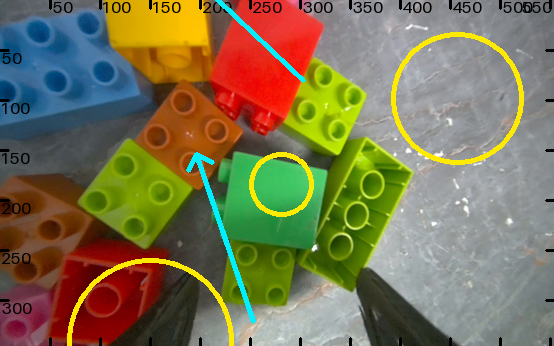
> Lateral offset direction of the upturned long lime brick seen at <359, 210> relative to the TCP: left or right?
Right
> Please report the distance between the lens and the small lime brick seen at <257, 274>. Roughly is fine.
Approx. 9 centimetres
